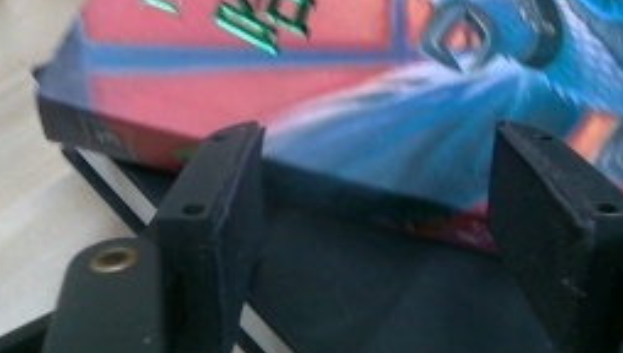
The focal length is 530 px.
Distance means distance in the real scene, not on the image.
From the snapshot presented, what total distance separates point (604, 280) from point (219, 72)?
0.091 metres

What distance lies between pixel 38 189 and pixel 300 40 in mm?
85

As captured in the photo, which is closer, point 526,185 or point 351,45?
point 526,185

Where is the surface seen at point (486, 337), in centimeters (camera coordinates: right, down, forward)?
(3.8, 3.5, 11.8)

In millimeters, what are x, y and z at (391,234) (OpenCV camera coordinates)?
(19, 13, 126)

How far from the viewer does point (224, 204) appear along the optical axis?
75 mm

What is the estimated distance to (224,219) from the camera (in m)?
0.073

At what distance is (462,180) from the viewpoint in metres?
0.108

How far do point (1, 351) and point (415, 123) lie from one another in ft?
0.306

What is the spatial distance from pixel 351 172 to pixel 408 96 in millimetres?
26

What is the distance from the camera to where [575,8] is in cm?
15.1

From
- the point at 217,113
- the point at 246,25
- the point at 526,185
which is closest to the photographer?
the point at 526,185

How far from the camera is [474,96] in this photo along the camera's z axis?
5.19 inches

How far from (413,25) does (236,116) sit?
6.0 cm

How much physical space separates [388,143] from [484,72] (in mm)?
36

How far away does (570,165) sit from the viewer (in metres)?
0.082

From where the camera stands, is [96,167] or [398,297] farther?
[96,167]

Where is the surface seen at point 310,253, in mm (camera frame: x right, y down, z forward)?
(0, 16, 117)

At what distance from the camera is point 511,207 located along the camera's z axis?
8.9 centimetres

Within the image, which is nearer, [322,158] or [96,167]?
[322,158]

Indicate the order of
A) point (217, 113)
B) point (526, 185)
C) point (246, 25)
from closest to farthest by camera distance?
point (526, 185) < point (217, 113) < point (246, 25)

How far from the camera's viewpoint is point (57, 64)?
122 millimetres

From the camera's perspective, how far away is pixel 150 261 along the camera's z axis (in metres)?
0.067
